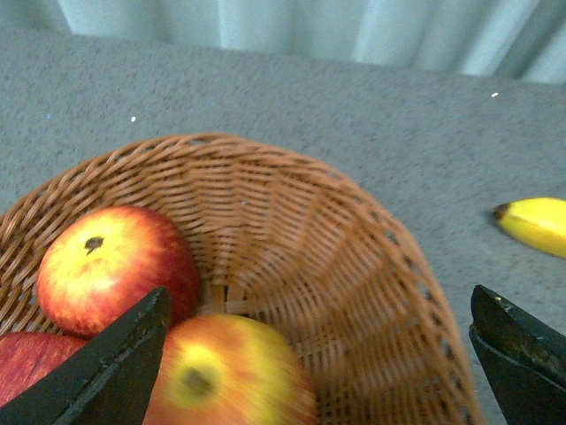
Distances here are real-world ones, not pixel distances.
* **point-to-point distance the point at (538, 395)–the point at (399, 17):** 36 centimeters.
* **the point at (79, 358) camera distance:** 7 centimeters.
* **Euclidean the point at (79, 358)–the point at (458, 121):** 36 centimeters.
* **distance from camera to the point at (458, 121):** 34 centimeters.
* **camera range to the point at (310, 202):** 21 centimeters.
